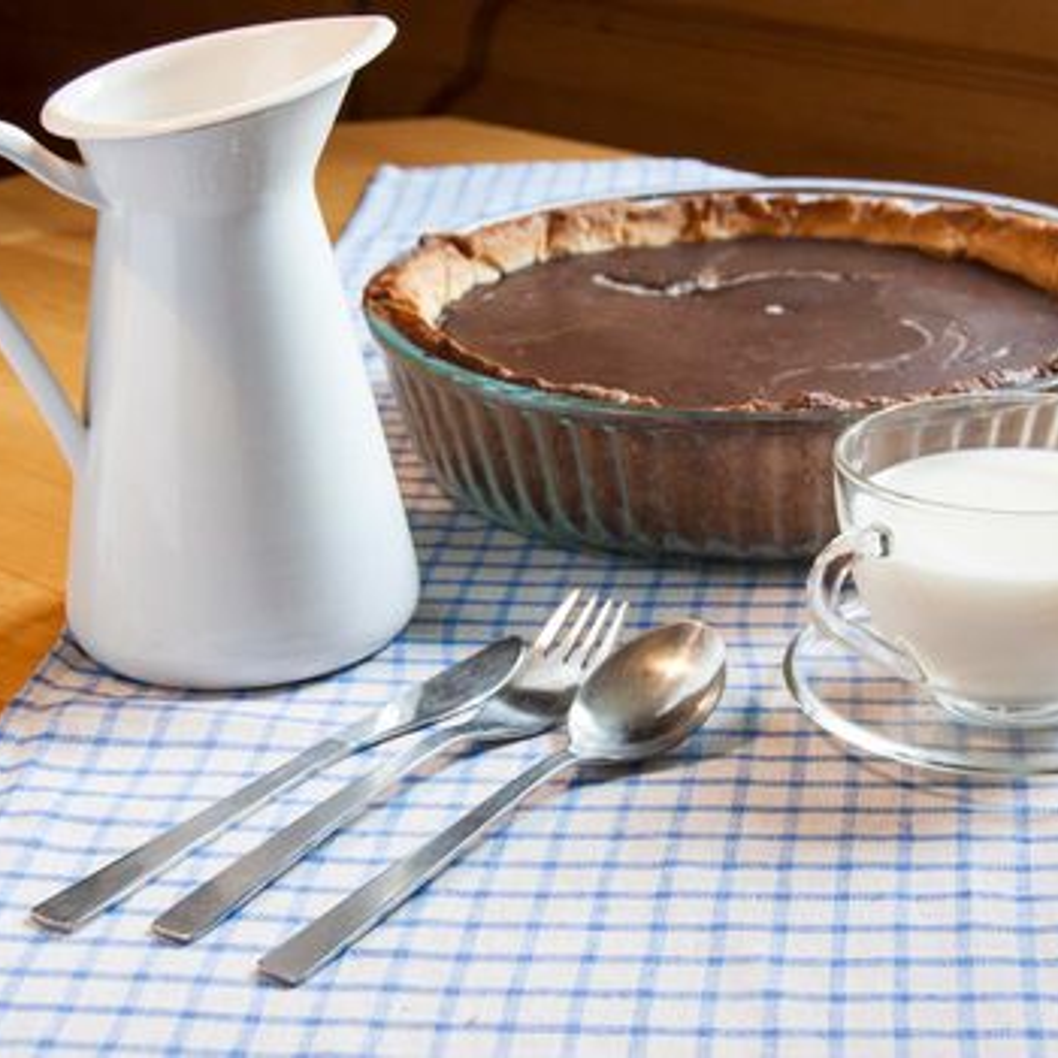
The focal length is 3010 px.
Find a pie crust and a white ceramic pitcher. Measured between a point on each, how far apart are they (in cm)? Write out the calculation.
Pie crust: at (760, 216), depth ~ 117.7 cm
White ceramic pitcher: at (210, 364), depth ~ 87.1 cm
Difference in the image plane ~ 19.1 cm
Depth difference = 117.7 - 87.1 = 30.6 cm
Distance = sqrt(difference in the image plane**2 + depth difference**2) = sqrt(19.1**2 + 30.6**2) = 36.1 cm
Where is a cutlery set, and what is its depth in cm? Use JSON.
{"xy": [457, 723], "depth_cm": 88.0}
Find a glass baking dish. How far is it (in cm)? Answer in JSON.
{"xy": [699, 451], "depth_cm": 95.7}
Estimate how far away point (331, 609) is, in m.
0.909
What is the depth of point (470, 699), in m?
0.886
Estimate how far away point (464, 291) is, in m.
1.113
